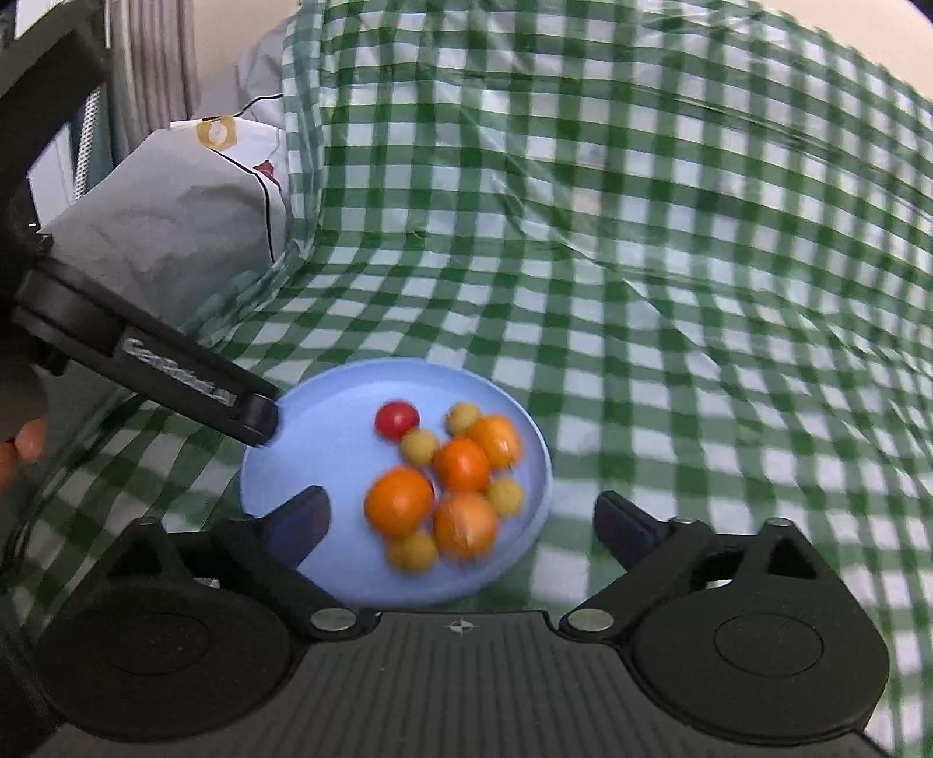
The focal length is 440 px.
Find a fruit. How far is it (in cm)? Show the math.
Position in the image: (449, 484)
Edge pixels: (433, 464), (490, 465)
Span in pixels = √((490 − 433)² + (465 − 464)²) = 57 px
Physical span ≈ 3.5 cm
Distance from the camera = focal length × physical span ÷ span in pixels = 440 × 3.5 ÷ 57 = 27.0 cm
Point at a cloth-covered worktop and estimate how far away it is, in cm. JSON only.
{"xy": [670, 362], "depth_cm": 38.0}
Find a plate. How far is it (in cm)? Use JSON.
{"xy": [327, 408], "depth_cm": 31.5}
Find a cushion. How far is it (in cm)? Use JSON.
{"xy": [174, 232], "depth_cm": 33.6}
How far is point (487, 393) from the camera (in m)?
0.32
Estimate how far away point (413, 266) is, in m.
0.50
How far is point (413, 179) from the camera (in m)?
0.50
